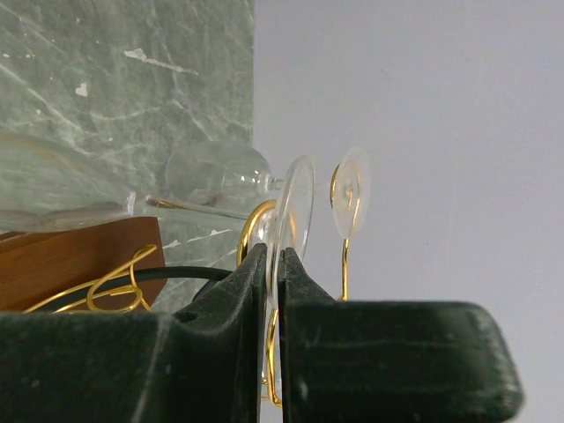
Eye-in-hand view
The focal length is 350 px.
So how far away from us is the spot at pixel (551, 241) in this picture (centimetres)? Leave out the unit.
37.4
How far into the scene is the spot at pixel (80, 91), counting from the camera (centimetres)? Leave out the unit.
33.4
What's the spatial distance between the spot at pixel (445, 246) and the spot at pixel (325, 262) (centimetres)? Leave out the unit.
17.3
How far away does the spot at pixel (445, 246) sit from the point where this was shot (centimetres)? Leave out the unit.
43.4
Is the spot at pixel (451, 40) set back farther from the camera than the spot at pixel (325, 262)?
No
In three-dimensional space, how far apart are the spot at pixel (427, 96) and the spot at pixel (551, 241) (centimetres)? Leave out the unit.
21.4
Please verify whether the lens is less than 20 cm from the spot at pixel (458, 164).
No
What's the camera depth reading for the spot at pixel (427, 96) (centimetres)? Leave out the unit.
42.4
